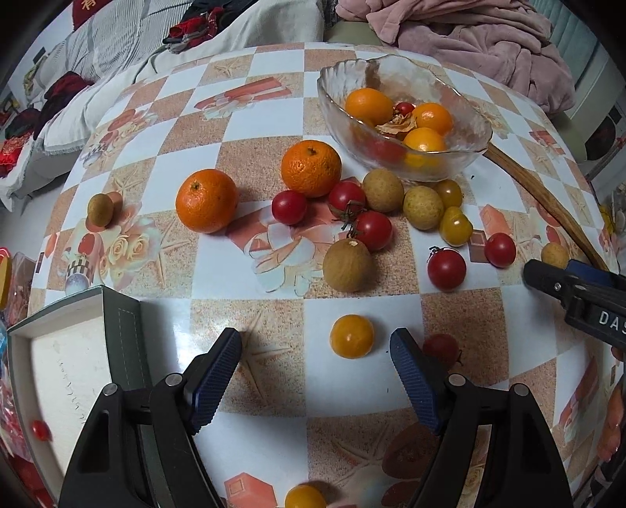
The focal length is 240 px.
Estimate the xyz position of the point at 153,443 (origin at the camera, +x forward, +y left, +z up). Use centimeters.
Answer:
(8.9, 9.6, -10.4)

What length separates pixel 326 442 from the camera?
102mm

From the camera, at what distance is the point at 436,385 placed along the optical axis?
69 mm

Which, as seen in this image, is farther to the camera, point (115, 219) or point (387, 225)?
point (115, 219)

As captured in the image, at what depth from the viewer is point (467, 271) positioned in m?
0.134

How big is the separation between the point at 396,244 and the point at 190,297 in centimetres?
12.7

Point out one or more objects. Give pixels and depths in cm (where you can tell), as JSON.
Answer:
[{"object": "yellow cherry tomato", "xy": [351, 336], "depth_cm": 10.6}, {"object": "red tomato", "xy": [442, 348], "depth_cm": 10.4}, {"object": "glass bowl", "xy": [333, 113]}]

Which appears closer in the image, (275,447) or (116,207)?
(275,447)

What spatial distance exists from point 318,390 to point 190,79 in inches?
14.34

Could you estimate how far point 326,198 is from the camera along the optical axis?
0.488 feet

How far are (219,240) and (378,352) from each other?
4.43 inches

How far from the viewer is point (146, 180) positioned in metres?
0.159

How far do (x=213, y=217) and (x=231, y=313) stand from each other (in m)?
0.054

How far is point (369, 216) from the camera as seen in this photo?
0.124 m

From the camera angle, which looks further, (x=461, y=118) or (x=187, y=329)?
(x=461, y=118)

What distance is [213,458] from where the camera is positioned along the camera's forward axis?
0.315 ft

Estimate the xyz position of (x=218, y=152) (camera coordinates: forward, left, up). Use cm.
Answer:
(16.6, 7.7, 9.2)

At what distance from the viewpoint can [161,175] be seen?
160 mm
